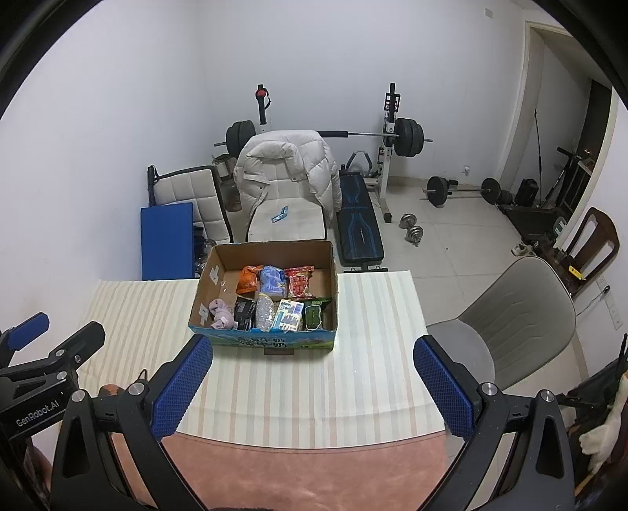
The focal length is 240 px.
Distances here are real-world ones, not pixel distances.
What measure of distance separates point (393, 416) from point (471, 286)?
140.1cm

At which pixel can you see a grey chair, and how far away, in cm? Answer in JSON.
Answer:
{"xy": [506, 326], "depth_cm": 65.8}

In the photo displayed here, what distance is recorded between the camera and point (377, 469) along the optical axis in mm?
355

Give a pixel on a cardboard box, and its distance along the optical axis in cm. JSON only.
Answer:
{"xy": [203, 303], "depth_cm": 56.1}

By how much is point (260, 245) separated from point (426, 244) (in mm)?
1493

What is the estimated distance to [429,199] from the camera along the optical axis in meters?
2.084

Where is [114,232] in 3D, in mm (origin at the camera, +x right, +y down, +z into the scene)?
(-847, -153, 785)

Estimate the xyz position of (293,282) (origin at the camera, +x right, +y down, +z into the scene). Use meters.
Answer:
(-0.044, 0.037, 0.623)

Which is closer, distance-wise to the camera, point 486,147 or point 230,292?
point 230,292

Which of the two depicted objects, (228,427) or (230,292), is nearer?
(228,427)

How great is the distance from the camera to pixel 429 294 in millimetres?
1423

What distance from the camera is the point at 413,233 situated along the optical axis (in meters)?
1.666

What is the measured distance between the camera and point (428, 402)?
437 mm

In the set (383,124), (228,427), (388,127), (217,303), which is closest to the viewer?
(228,427)

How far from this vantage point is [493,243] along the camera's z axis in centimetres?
172.3

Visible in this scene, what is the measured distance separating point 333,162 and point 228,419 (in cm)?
130.8

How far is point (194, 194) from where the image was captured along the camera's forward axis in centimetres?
106.3

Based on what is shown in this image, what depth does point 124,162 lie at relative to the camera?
2.559 feet

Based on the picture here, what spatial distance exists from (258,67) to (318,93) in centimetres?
54.3

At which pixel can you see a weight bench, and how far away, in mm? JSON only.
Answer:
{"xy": [358, 228], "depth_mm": 1640}
